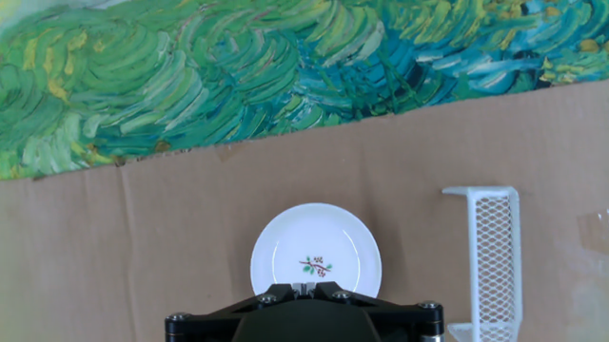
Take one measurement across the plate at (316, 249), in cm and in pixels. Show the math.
True size ≈ 9.8 cm
Edges: (254, 247), (378, 250)
Apparent size = √((378 - 254)² + (250 - 247)²) = 124 px
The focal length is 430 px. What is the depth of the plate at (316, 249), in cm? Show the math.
Distance = focal length · true size / apparent size = 430 · 9.8 / 124 = 34.0 cm
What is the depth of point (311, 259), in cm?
34.8
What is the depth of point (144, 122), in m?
0.367
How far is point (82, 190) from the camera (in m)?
0.362
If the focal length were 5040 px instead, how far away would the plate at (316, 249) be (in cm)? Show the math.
Distance = focal length · true size / apparent size = 5040 · 9.8 / 124 = 398.3 cm
